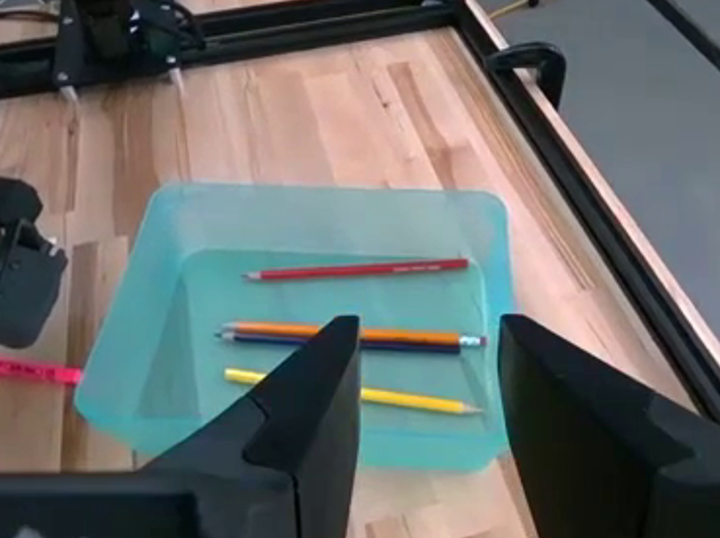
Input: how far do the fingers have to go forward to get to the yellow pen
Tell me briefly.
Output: 26.2 cm along the approach axis.
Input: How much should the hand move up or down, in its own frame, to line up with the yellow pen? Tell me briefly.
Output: 19.6 cm down.
